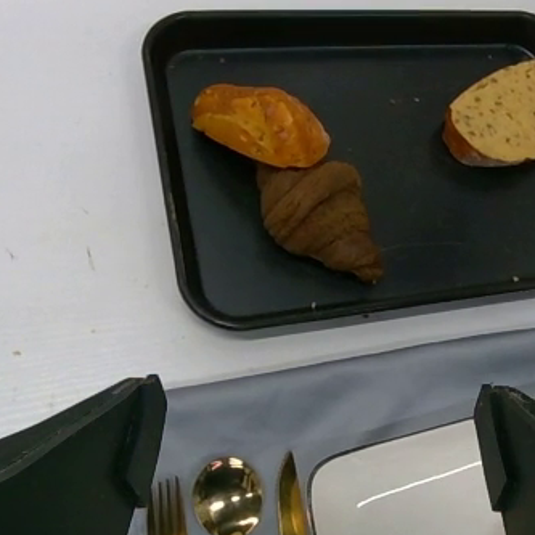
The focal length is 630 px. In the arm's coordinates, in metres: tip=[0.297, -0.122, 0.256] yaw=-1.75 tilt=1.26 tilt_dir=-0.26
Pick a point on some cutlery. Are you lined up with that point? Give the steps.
Cutlery: pixel (225, 490)
Where the gripper would land if lowered vertically: (235, 497)
Gap right in the image ≈ -0.006 m
Gap up in the image ≈ 0.004 m
Image right, in the arm's axes = (cos(yaw), sin(yaw)) = (cos(-1.75), sin(-1.75)) = (-0.178, -0.984)
Image up, in the arm's axes = (-sin(yaw), cos(yaw)) = (0.984, -0.178)
Move = gap right * image right + gap up * image up = -0.006 * (-0.178, -0.984) + 0.004 * (0.984, -0.178) = (0.005, 0.005) m
Goal = tip + move = (0.297, -0.122) + (0.005, 0.005) = (0.302, -0.117) m
Distance to move = sqrt(0.005^2 + 0.005^2) = 0.007 m
Lined up (within 0.02 m)? 0.007 < 0.02, so yes
